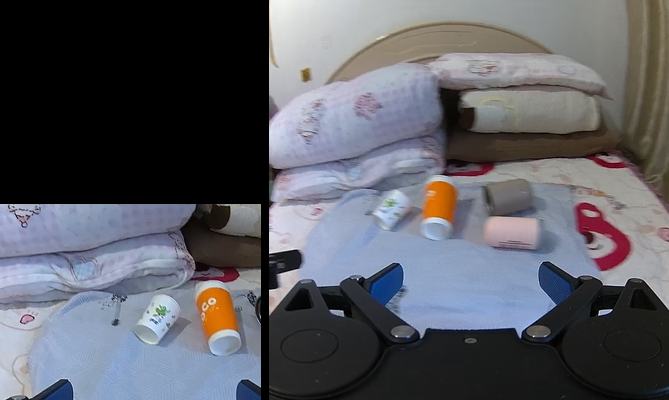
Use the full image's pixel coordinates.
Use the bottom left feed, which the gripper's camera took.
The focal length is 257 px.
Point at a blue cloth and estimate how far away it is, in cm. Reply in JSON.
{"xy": [135, 371], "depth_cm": 43.3}
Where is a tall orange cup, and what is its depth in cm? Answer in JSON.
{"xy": [217, 323], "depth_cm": 44.3}
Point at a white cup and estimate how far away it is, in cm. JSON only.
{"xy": [157, 323], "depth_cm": 46.0}
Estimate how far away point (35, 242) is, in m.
0.514
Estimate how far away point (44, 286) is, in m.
0.576
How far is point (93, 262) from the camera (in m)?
0.586
